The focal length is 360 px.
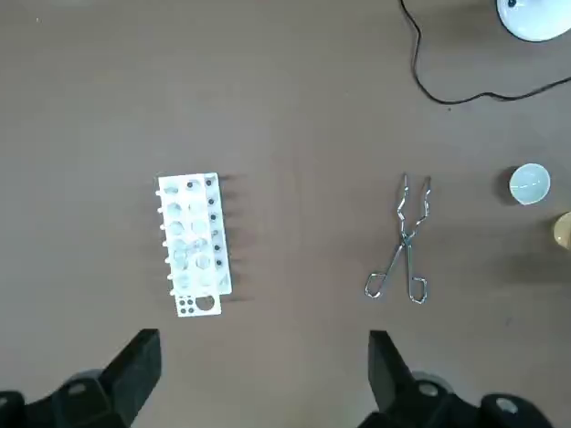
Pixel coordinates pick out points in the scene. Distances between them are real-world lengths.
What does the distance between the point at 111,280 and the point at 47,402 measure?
62.4cm

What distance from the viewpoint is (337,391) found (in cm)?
67.2

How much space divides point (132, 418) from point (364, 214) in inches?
21.52

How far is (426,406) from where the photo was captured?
8.8 centimetres

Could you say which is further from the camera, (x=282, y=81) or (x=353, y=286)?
(x=353, y=286)

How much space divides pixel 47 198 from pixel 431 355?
76.6 cm

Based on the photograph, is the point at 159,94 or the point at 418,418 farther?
the point at 159,94

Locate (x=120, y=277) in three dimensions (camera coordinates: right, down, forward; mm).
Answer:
(-309, 120, 657)

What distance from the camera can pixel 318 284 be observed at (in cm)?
64.4

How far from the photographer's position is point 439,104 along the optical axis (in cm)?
59.3

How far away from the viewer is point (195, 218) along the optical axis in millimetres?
540

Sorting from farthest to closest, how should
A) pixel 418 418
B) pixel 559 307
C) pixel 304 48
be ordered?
pixel 559 307 > pixel 304 48 > pixel 418 418

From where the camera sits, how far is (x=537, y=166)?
0.58 meters

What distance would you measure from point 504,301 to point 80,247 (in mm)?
784

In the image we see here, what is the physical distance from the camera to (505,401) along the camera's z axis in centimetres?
8.9

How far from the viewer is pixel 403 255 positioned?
0.63 meters

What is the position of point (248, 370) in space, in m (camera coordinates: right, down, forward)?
(-0.072, 0.302, 0.674)

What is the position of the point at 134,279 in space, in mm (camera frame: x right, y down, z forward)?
(-281, 123, 657)

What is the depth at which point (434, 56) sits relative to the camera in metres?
0.58

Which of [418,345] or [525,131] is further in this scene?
[418,345]

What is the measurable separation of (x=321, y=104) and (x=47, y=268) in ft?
1.92

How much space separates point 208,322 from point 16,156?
1.504 ft

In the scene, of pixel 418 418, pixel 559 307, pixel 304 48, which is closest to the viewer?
pixel 418 418
